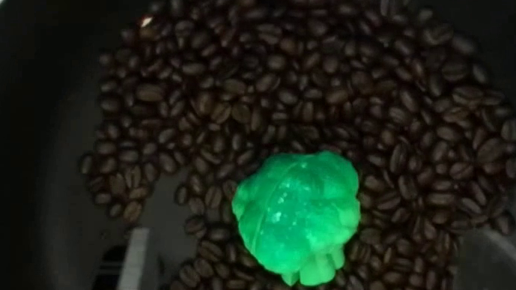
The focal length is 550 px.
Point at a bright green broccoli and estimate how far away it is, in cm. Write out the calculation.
Pixel: (296, 212)
Edges: (238, 222), (360, 216)
Size in pixels = √((360 - 238)² + (222 - 216)²) = 122 px
True size ≈ 4.9 cm
Distance = focal length × true size / size in pixels = 550 × 4.9 / 122 = 22.1 cm
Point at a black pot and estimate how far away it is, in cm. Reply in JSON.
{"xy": [10, 234], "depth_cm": 24.5}
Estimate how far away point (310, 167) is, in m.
0.220
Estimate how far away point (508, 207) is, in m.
0.243
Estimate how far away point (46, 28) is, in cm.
19.8
